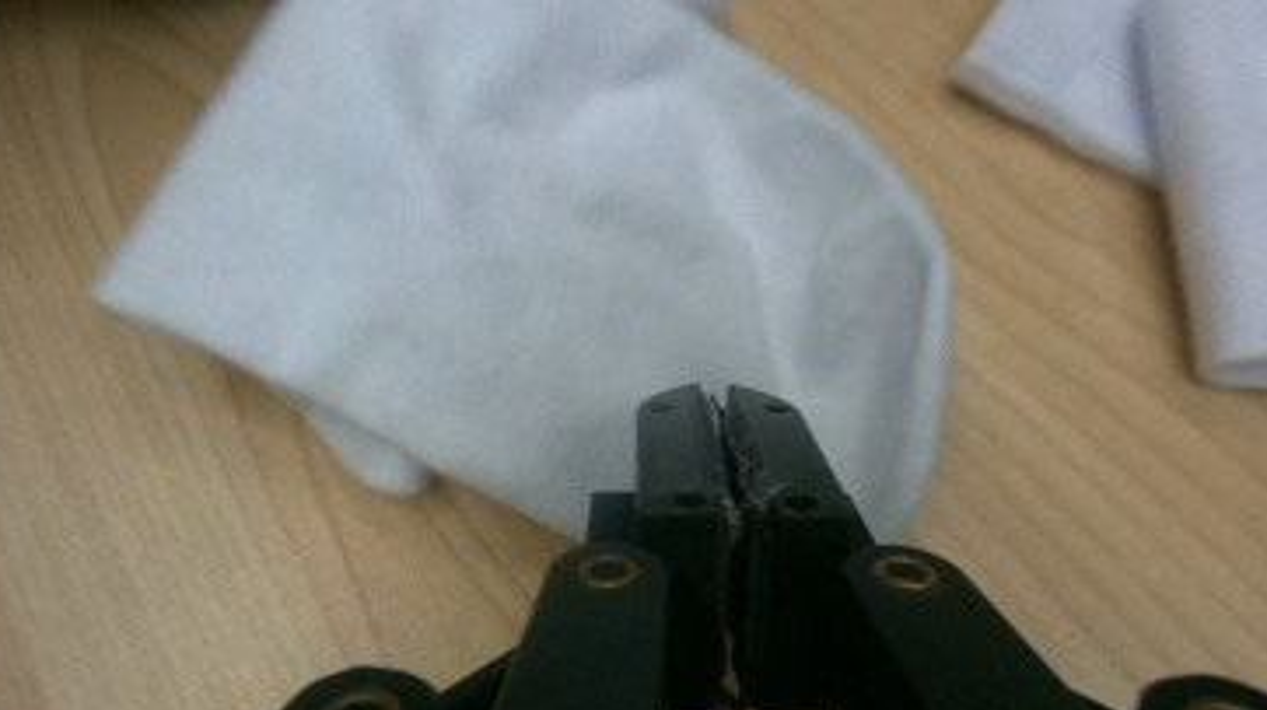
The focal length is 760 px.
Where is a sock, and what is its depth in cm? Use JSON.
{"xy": [565, 229], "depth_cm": 11.9}
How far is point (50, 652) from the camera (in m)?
0.102
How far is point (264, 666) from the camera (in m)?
0.104
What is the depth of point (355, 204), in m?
0.113
